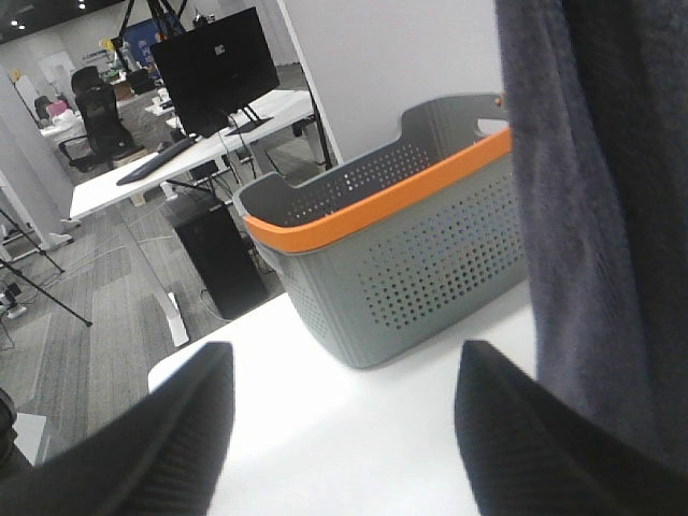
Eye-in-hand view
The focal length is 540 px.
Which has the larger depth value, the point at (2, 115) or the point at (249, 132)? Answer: The point at (2, 115) is the more distant one.
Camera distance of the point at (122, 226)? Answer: Roughly 6.7 feet.
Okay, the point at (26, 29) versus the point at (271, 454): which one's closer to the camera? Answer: That would be the point at (271, 454).
